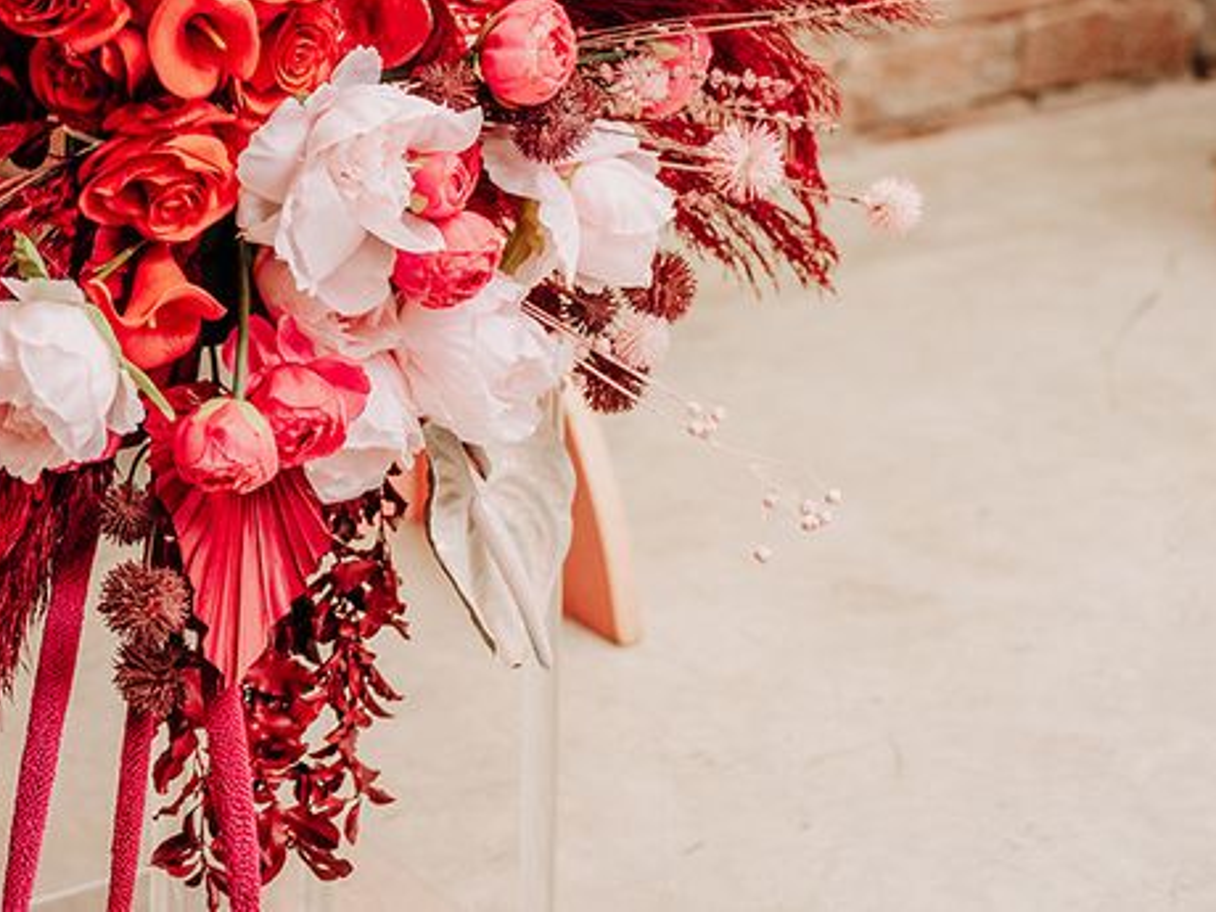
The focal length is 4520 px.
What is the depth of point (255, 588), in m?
2.075
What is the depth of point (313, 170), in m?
2.024
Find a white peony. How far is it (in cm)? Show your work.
Position in the image: (344, 181)
Opposite edges: (302, 284), (379, 54)
Span in the image = sqrt((379 - 302)^2 + (284 - 54)^2) = 243 px
Actual span: about 10.9 cm
Depth = focal length * actual span / span in the image = 4520 * 10.9 / 243 = 202.7 cm
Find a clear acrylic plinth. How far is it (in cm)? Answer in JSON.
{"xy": [403, 844], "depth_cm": 272.6}
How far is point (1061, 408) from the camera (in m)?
3.809
